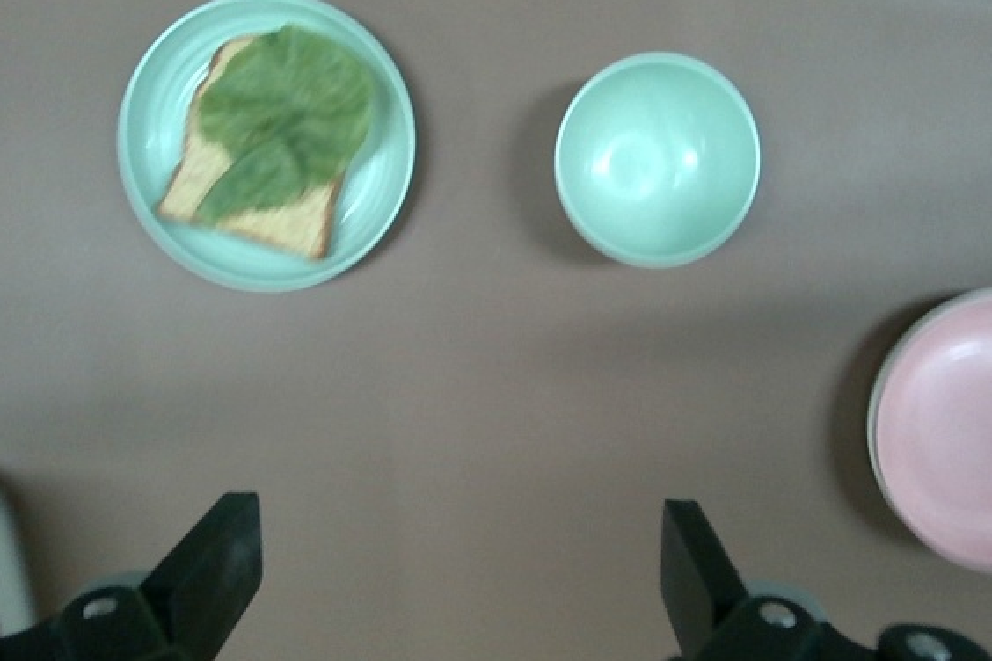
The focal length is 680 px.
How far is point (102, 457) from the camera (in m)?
0.495
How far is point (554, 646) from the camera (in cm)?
51.8
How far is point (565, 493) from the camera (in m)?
0.509
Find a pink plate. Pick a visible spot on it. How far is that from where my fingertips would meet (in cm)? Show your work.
Where the fingertips would meet: pixel (462, 536), depth ≈ 16.4 cm
Pink plate: pixel (975, 431), depth ≈ 49.5 cm
Forward = object depth − fingertip depth = 49.5 − 16.4 = 33.1 cm
Right of the fingertips ≈ 35.5 cm
Down from the fingertips ≈ 5.0 cm
Distance = √(forward² + right² + down²) = √(33.1² + 35.5² + 5.0²) = 48.8 cm
